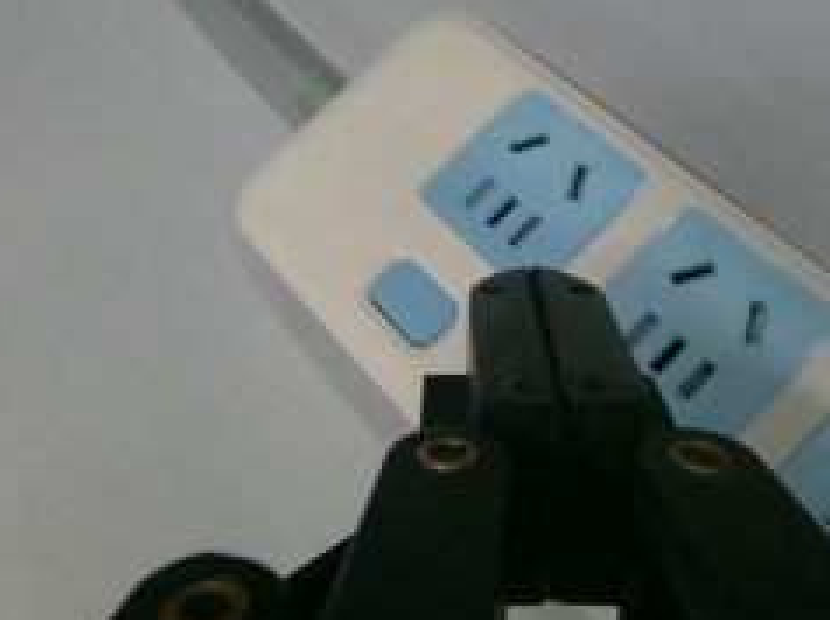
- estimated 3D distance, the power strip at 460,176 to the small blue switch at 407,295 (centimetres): 2.7
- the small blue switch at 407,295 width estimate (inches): 0.4
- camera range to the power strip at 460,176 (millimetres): 154
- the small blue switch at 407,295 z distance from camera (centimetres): 14.8
